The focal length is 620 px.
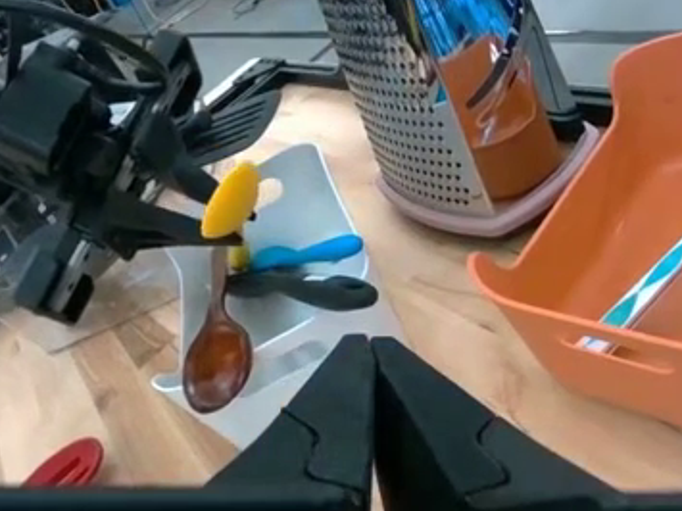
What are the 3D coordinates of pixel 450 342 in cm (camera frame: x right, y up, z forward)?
(6.5, -5.2, 37.6)

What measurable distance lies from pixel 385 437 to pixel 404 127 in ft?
1.088

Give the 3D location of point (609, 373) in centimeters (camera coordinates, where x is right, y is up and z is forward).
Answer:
(11.3, -5.0, 26.8)

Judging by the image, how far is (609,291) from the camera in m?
0.345

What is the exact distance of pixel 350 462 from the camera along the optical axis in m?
0.063

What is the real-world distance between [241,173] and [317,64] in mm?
459

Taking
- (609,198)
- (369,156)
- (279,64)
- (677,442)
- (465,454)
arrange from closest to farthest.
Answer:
(465,454), (677,442), (609,198), (369,156), (279,64)

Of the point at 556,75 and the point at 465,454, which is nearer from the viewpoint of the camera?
the point at 465,454

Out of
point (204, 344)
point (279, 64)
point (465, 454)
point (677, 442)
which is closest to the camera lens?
point (465, 454)

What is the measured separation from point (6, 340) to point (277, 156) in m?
0.394

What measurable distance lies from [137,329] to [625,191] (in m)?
0.404

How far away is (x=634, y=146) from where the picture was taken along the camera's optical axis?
1.241 ft

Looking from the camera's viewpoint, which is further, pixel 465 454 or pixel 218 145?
pixel 218 145

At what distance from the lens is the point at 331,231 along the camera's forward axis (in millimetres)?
489

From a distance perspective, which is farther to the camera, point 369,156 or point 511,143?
point 369,156

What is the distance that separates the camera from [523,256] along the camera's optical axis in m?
0.323

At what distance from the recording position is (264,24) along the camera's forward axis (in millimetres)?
4449

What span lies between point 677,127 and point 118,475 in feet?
1.378

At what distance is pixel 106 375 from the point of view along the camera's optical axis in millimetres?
518

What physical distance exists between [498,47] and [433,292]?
6.12 inches

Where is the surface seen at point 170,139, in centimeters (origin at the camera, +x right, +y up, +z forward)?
(-9.8, 6.7, 35.4)

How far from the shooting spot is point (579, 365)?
28.1cm

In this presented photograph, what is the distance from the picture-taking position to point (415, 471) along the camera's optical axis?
0.073 meters
